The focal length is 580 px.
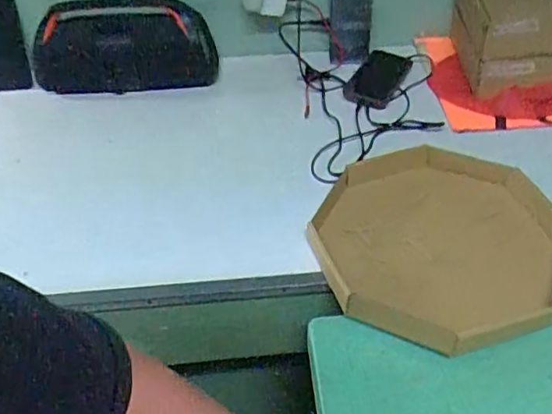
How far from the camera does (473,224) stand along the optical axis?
2.400 feet

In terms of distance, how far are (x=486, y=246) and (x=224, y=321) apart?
34.7cm

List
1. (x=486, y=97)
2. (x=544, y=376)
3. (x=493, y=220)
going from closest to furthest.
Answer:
(x=544, y=376), (x=493, y=220), (x=486, y=97)

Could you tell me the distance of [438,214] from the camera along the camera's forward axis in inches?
29.44

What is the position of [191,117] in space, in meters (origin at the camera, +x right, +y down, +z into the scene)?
(-0.148, -0.157, 1.021)

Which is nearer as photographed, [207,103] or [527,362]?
[527,362]

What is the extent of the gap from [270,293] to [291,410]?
0.228m

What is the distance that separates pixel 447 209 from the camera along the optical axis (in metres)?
0.749

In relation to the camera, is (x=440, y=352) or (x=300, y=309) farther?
(x=300, y=309)

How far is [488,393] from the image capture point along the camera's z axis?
60.8cm

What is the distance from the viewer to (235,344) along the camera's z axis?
2.644ft

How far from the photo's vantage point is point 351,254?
70.8 centimetres

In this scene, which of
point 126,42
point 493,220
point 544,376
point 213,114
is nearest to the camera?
point 544,376

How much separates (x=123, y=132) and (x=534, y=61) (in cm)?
69.6

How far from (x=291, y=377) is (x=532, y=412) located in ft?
1.146

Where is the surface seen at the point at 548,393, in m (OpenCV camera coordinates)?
(0.286, 0.196, 0.599)

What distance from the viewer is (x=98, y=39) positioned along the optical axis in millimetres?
1102

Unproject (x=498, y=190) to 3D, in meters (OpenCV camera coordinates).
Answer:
(0.291, -0.021, 0.748)

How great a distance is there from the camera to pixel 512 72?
35.33 inches

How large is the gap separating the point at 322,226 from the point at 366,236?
0.189 ft

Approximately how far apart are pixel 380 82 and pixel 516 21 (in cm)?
22.3

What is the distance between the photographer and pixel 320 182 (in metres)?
0.847
